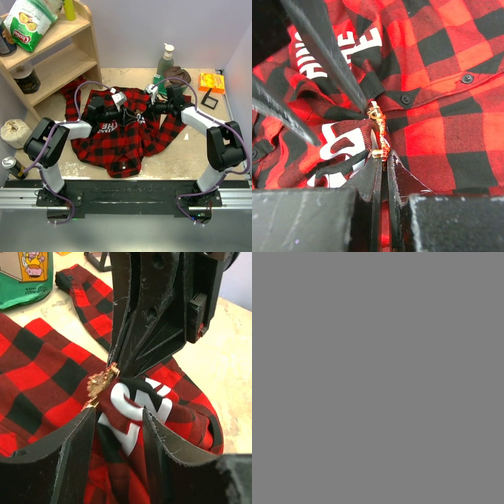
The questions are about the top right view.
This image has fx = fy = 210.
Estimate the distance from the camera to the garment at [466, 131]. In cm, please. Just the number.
20.9

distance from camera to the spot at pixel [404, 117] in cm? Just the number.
24.9

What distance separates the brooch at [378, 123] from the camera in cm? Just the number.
13.1

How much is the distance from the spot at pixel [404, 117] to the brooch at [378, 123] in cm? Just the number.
12.2

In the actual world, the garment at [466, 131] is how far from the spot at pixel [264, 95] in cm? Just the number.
18.2

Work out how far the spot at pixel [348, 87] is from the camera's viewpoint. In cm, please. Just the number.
13.1

